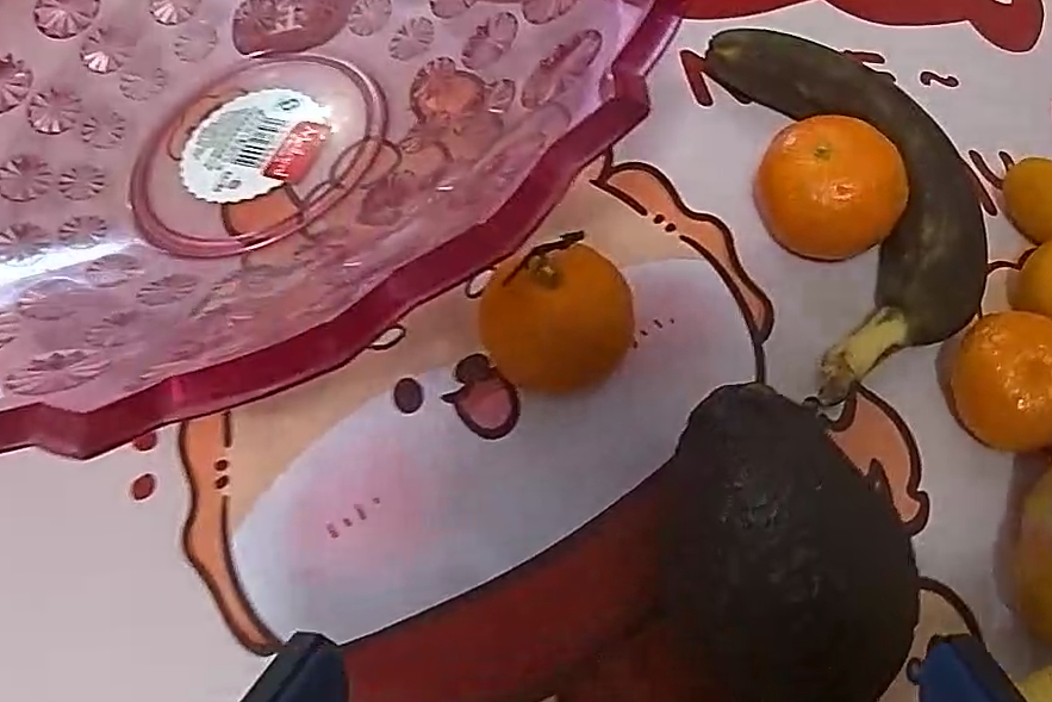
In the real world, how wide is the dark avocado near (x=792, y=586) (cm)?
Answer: Around 5.1 centimetres
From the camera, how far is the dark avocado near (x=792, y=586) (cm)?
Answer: Around 13.7 centimetres
